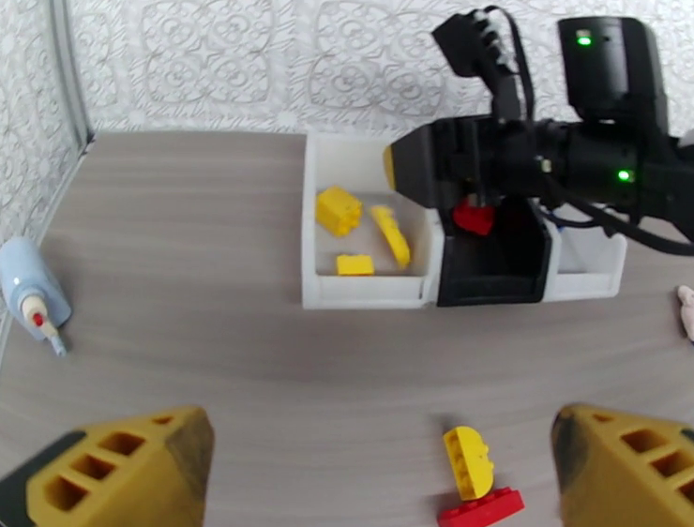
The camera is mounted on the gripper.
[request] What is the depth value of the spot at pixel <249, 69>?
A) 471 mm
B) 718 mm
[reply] A
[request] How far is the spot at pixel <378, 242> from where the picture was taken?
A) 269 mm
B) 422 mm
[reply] B
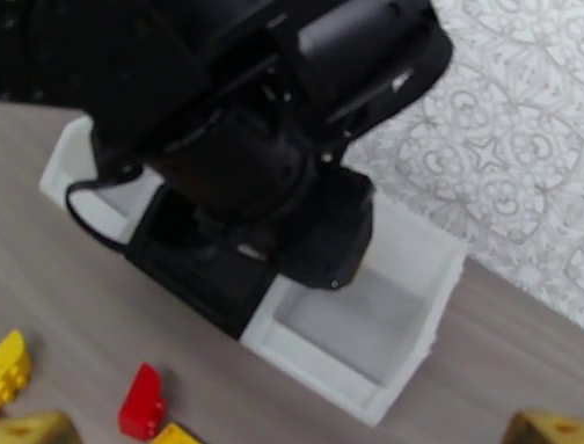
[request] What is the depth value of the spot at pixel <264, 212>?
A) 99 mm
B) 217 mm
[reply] B
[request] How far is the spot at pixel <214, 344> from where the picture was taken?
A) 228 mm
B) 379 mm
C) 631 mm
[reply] B
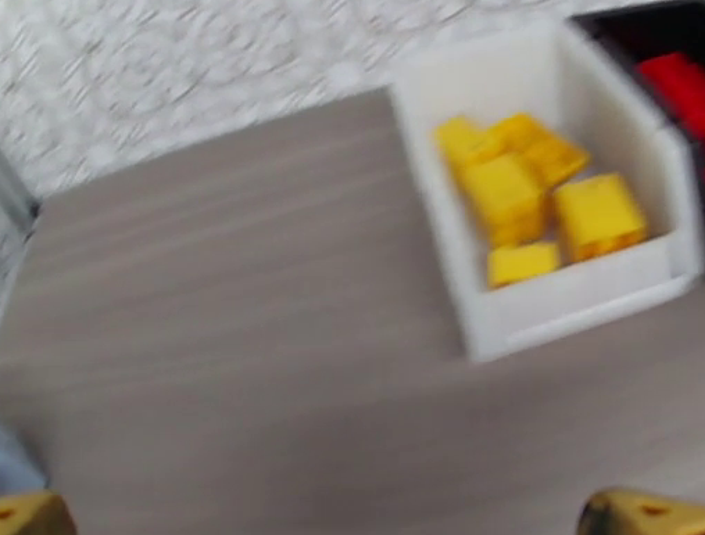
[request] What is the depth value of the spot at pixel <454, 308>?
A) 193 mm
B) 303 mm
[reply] B
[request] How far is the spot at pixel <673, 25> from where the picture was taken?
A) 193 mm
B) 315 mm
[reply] B
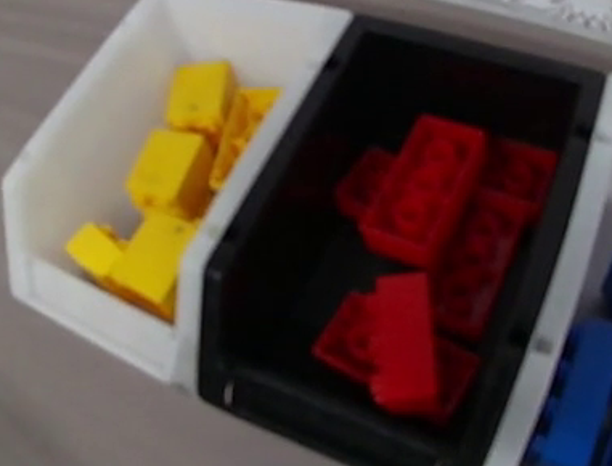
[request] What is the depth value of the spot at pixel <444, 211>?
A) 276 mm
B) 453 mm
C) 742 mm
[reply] A
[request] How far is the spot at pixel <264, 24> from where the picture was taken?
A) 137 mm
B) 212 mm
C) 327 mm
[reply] C
